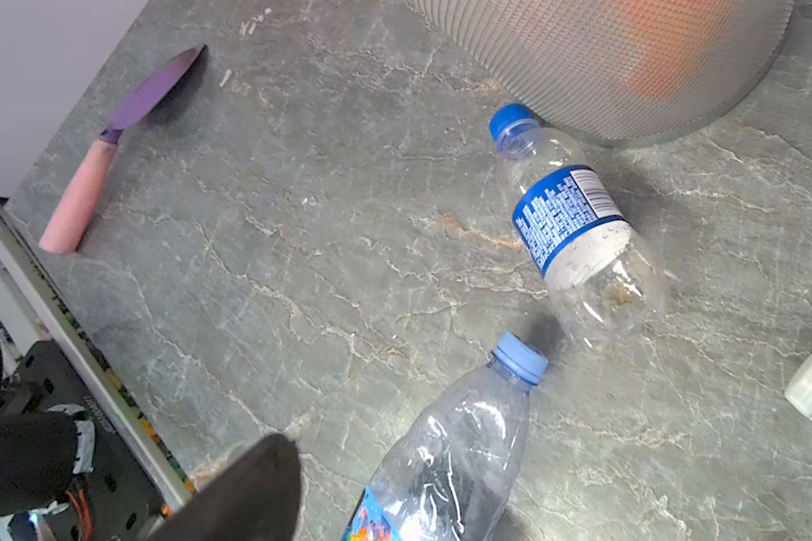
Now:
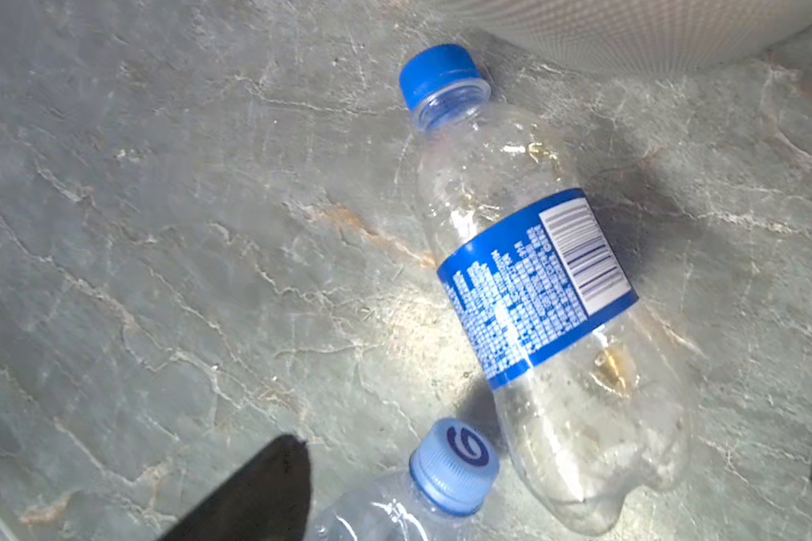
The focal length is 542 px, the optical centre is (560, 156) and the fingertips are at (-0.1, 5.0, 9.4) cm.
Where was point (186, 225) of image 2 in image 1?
[343, 240]
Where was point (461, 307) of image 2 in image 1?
[526, 226]
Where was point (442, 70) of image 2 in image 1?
[513, 116]
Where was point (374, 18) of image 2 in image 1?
[471, 104]
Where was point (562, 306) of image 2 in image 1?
[583, 213]
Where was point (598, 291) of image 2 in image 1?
[604, 208]
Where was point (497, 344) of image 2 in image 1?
[548, 237]
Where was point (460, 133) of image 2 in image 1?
[522, 149]
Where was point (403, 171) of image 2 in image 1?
[487, 189]
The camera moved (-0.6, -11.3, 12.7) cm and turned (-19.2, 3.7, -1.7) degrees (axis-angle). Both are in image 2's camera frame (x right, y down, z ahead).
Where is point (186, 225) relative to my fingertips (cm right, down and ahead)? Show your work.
In image 1: (343, 240)
Lens distortion: small
Corrected for the turn = (343, 240) rotated by (19.2, -3.7, 1.7) degrees = (300, 49)
Parallax in y = 49 - 225 = -176 px
Pixels from centre = 49 - 156 = -107 px
Depth = (focal length * move down - pixels from centre * move ahead) / parallax = (542 * (-11.3) - (-107) * 12.7) / (-176) = (-6124.6 - (-1358.9)) / (-176) = -4765.7 / (-176) = 27.1 cm
Right of the camera: about -18.8 cm
Down from the camera: about 3.3 cm
Offset = (right, down, depth) - fingertips = (-18.8, 3.3, 27.1) - (-0.1, 5.0, 9.4) = (-18.7, -1.7, 17.7) cm
Between the fingers? no
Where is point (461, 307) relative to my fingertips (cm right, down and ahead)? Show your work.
In image 1: (526, 226)
Lens distortion: small
Corrected for the turn = (526, 226) rotated by (19.2, -3.7, 1.7) degrees = (490, 41)
Parallax in y = 41 - 307 = -266 px
Pixels from centre = 41 - 156 = -115 px
Depth = (focal length * move down - pixels from centre * move ahead) / parallax = (542 * (-11.3) - (-115) * 12.7) / (-266) = (-6124.6 - (-1460.5)) / (-266) = -4664.1 / (-266) = 17.5 cm
Right of the camera: about -3.2 cm
Down from the camera: about 4.6 cm
Offset = (right, down, depth) - fingertips = (-3.2, 4.6, 17.5) - (-0.1, 5.0, 9.4) = (-3.1, -0.4, 8.1) cm
Between the fingers? no
